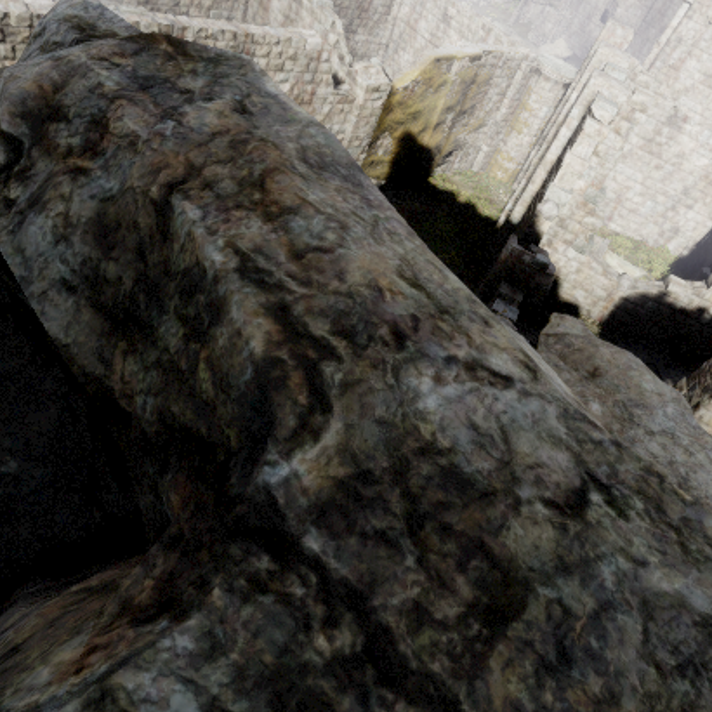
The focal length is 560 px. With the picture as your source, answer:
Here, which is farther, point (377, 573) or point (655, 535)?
point (655, 535)

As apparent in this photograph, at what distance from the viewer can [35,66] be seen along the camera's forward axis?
221 cm

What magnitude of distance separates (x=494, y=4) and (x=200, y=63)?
81.2 metres

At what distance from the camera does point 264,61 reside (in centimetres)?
1820

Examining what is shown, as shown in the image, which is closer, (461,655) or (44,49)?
(461,655)

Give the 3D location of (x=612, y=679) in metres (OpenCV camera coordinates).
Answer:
(0.51, 0.64, 1.11)

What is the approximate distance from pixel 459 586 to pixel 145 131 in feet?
5.58

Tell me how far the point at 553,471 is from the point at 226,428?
32.0 inches

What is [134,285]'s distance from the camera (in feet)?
5.67

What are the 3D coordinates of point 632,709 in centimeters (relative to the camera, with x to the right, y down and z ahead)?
(54, 68, 109)

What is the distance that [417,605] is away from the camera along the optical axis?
112cm

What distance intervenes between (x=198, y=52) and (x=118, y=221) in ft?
2.96

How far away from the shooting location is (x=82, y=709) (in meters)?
0.93

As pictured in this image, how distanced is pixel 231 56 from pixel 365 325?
1.46 m

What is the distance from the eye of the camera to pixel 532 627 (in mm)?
1139

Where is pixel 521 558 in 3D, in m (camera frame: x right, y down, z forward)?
(0.36, 0.43, 1.21)

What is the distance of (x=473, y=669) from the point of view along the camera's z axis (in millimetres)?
1073

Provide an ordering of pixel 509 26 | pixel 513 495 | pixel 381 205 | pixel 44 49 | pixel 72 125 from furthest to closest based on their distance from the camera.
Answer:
1. pixel 509 26
2. pixel 44 49
3. pixel 72 125
4. pixel 381 205
5. pixel 513 495

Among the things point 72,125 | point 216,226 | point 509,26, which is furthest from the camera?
point 509,26

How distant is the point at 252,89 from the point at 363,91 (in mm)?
21097

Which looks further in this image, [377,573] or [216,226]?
[216,226]

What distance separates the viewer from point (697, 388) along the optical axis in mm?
12061

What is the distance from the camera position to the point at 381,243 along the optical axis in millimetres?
1644
